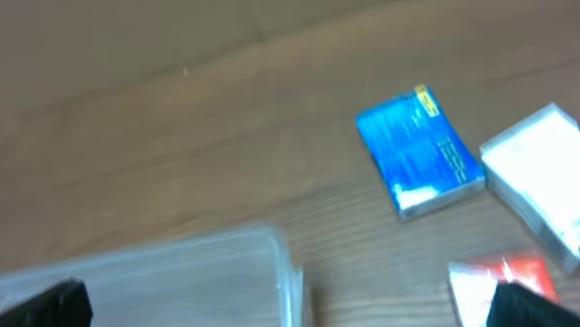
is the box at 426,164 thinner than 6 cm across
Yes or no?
No
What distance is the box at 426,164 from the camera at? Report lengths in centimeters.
That's 38.8 cm.
